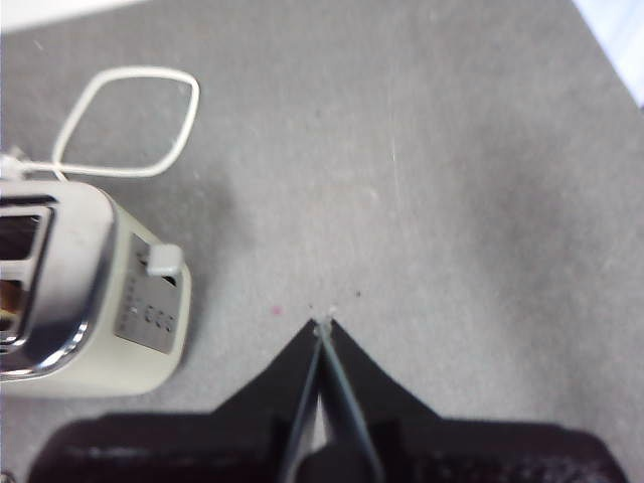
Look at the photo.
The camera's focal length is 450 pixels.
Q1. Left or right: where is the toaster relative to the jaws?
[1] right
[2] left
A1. [2]

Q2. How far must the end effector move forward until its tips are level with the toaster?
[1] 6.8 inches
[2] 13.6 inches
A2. [1]

